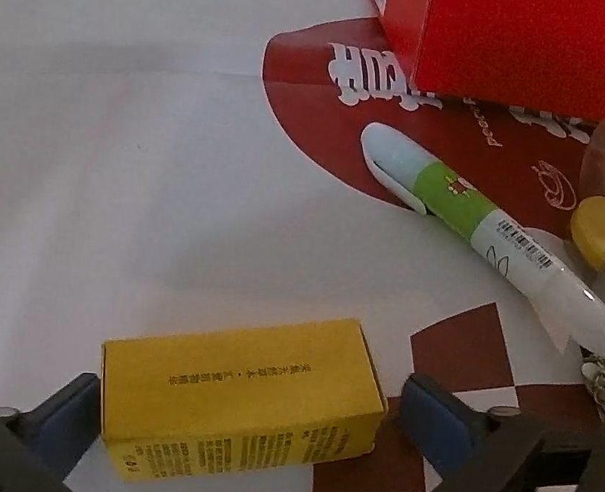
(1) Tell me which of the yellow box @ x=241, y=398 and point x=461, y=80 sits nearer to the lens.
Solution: The yellow box @ x=241, y=398.
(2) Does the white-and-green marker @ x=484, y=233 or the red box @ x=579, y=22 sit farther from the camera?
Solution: The red box.
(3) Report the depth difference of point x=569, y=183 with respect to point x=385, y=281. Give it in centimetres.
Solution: About 5.6 cm.
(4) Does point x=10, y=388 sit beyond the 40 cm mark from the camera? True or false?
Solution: False.
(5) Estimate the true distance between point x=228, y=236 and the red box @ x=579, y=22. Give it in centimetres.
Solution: About 20.4 cm.
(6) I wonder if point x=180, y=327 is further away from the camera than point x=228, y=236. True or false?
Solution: False.
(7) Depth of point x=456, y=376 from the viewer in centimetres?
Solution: About 16.6 cm.
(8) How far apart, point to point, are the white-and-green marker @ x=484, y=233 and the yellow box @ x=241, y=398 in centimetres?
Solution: About 11.1 cm.
